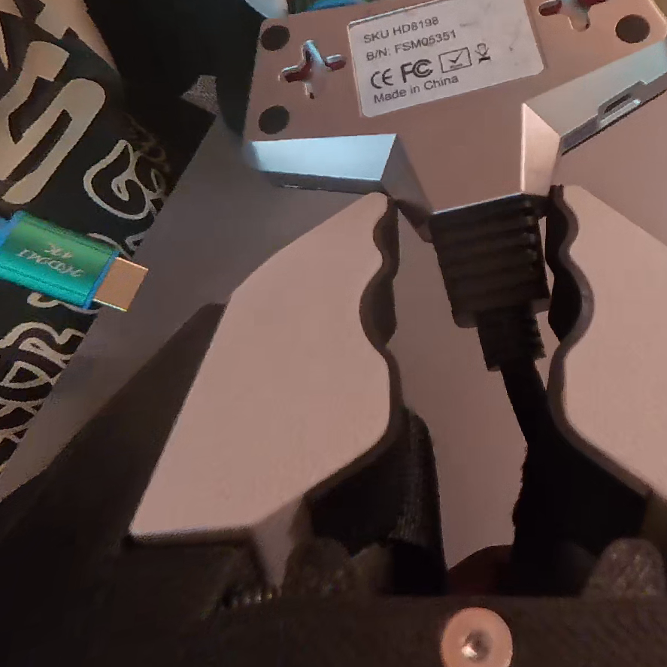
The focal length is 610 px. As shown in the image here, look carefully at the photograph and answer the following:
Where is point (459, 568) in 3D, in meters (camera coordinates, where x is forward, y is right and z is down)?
(0.176, 0.038, 0.063)

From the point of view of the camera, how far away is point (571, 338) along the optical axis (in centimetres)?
8.4

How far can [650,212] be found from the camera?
229 mm

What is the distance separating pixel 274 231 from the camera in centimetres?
24.4

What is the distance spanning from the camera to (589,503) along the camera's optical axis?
0.07m

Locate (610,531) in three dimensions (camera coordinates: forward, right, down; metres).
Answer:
(0.069, 0.033, 0.023)

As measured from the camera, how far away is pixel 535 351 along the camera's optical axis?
0.12 metres

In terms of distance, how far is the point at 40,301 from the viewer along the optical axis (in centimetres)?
23.6

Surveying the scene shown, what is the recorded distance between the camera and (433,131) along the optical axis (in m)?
0.12

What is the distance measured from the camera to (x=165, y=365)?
0.299 ft

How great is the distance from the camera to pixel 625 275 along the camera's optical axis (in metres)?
0.09
